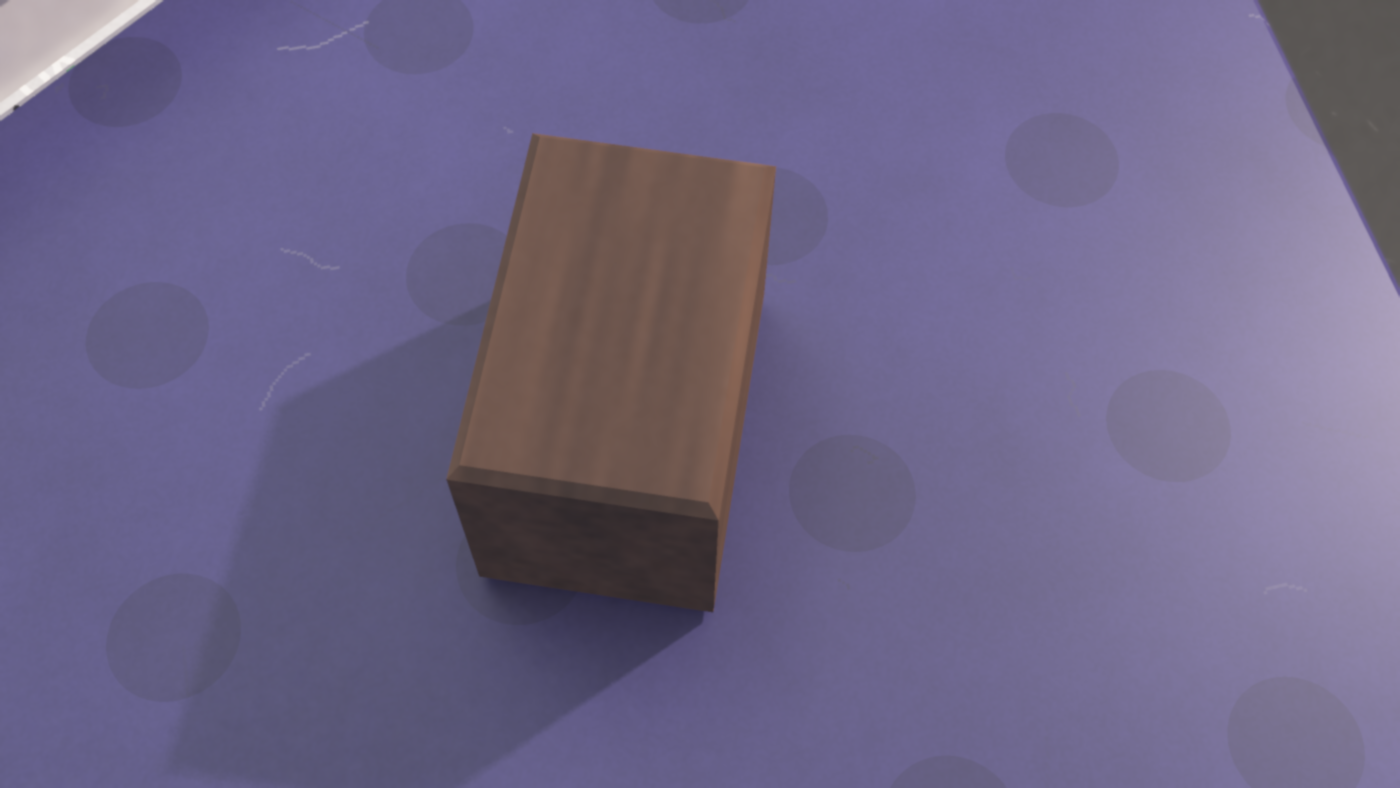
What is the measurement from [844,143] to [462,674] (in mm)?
105

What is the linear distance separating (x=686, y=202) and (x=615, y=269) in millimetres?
14

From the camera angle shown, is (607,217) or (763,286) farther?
(763,286)

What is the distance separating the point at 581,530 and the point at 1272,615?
99 mm

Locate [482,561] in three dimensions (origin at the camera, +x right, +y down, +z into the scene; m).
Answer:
(-0.030, 0.023, 0.214)

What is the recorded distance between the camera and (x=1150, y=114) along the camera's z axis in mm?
258

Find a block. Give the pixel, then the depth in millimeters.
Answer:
[615, 372], 194 millimeters

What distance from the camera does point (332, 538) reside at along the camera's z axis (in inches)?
8.81

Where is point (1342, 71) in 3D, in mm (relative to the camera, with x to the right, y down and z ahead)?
(418, -210, 1024)

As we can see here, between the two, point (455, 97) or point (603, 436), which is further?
point (455, 97)

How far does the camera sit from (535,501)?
0.191m

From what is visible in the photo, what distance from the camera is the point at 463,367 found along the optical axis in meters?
0.236

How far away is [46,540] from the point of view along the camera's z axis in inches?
8.79

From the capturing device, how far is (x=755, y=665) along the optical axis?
0.216 meters

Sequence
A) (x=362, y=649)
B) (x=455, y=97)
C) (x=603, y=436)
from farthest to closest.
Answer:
1. (x=455, y=97)
2. (x=362, y=649)
3. (x=603, y=436)

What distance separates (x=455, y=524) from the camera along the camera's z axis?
22.5 centimetres

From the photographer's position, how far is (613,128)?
256 millimetres

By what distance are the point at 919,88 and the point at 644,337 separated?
3.48 inches
